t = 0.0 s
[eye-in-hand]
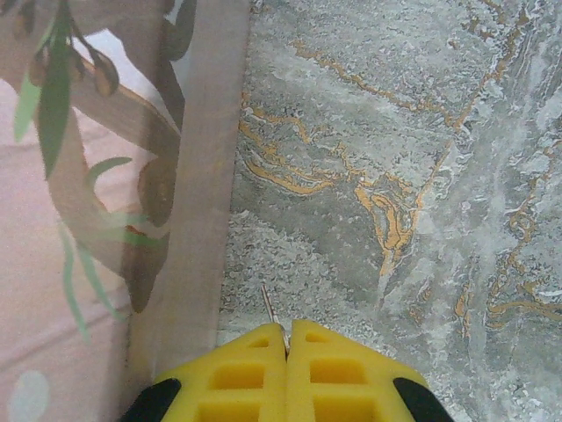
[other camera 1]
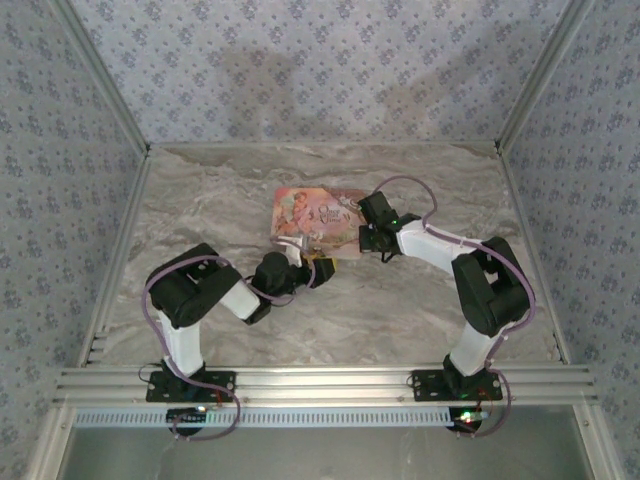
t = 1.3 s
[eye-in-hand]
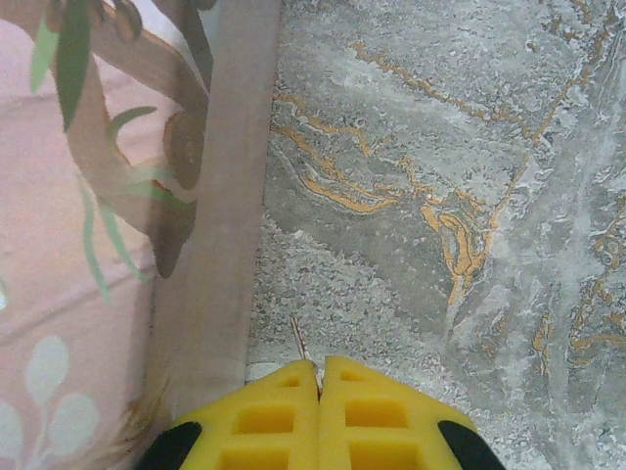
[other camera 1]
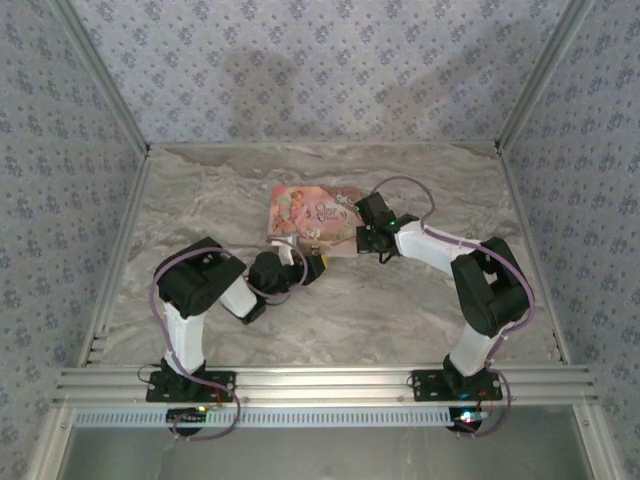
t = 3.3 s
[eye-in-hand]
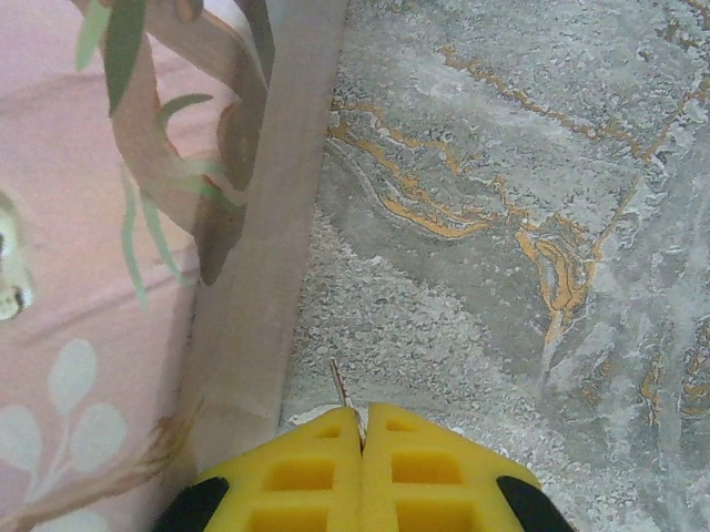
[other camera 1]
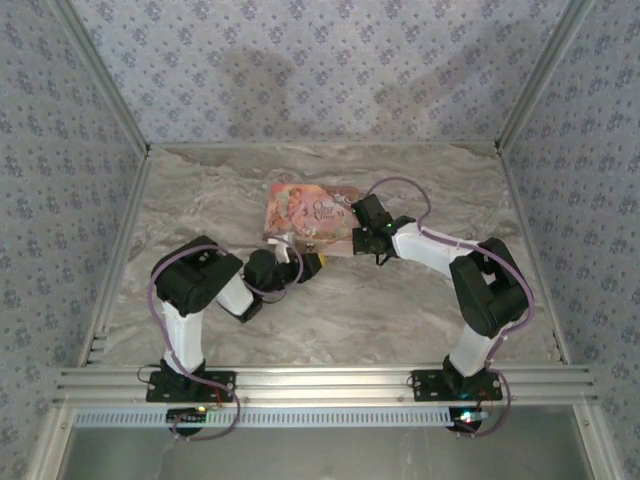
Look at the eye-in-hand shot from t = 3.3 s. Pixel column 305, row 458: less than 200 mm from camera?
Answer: yes
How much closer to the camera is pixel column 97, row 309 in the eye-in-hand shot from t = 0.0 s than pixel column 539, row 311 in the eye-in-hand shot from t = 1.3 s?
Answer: 79 mm
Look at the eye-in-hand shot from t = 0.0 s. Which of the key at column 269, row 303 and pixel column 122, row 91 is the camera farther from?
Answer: the key at column 269, row 303
